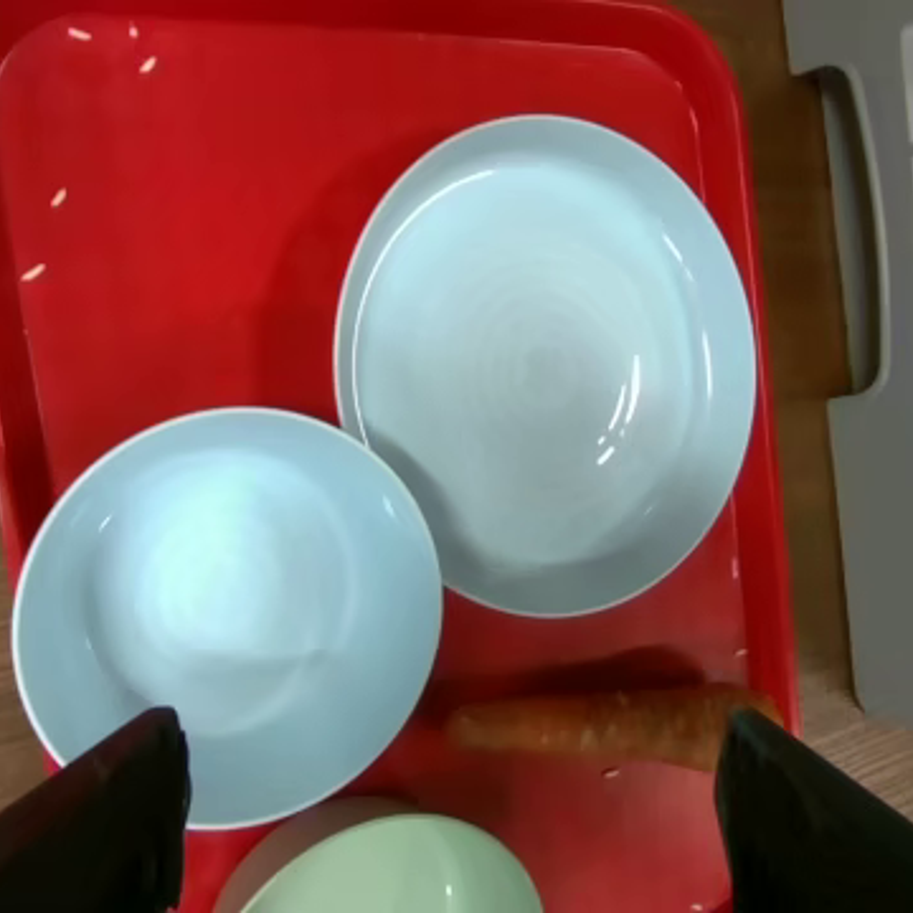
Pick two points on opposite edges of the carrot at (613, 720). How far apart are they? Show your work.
Physical size ≈ 2.5 cm
Opposite edges: (613, 693), (613, 759)
Size in pixels = 759 − 693 = 66 px
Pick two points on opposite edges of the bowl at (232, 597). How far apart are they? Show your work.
Physical size ≈ 11.8 cm
Opposite edges: (47, 520), (415, 704)
Size in pixels = √((415 − 47)² + (704 − 520)²) = 411 px
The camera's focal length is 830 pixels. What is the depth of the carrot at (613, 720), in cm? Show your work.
Depth = focal length × physical size / size in pixels = 830 × 2.5 / 66 = 31.4 cm
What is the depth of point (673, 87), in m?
0.35
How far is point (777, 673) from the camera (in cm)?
37.1
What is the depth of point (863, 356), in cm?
38.9
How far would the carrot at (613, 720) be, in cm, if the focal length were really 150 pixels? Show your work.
Depth = focal length × physical size / size in pixels = 150 × 2.5 / 66 = 5.7 cm
